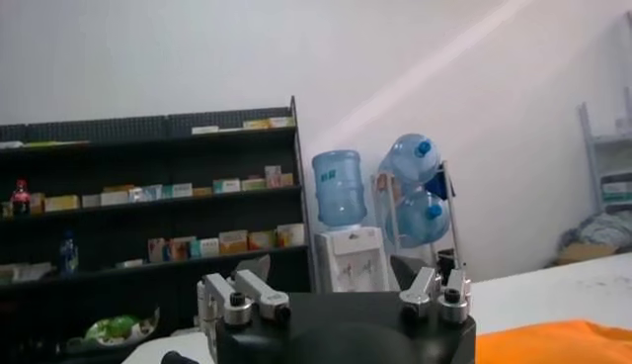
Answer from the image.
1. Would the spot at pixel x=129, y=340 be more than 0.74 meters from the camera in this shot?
Yes.
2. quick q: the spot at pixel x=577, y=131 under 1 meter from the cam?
No.
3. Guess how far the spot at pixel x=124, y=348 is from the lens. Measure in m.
1.49
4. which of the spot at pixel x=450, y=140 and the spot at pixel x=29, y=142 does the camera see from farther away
spot at pixel x=450, y=140
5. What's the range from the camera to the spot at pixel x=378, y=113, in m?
2.06
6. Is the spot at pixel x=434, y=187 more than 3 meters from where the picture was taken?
No.
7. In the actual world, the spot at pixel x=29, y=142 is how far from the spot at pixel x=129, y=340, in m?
1.18
